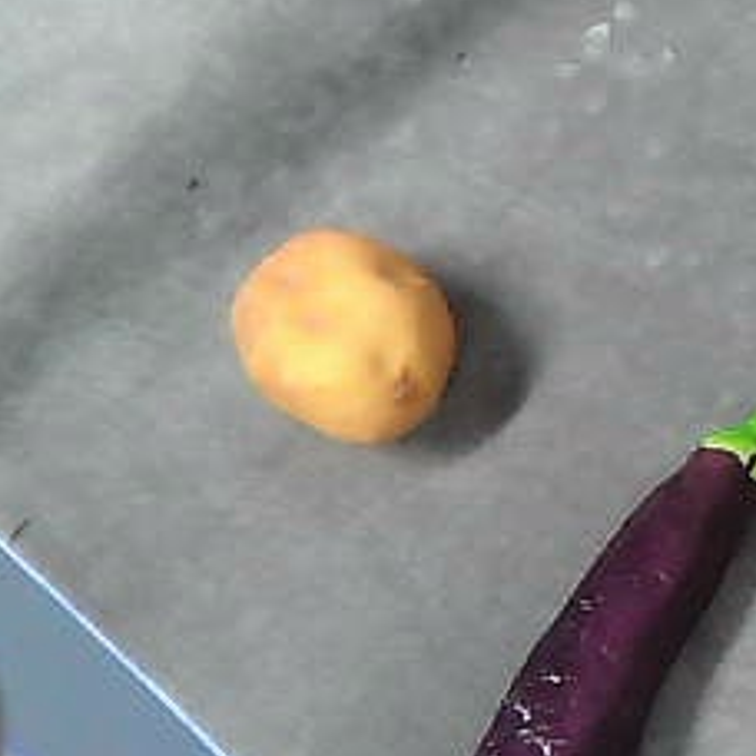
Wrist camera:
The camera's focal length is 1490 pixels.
Operator: What would you say the width of the tan-orange potato seen at (343, 336) is? No need to be exact.
Robot: 76 millimeters.
Operator: Which has the larger distance to the camera, the dark purple sweet potato seen at (608, 678) or the tan-orange potato seen at (343, 336)?
Robot: The tan-orange potato.
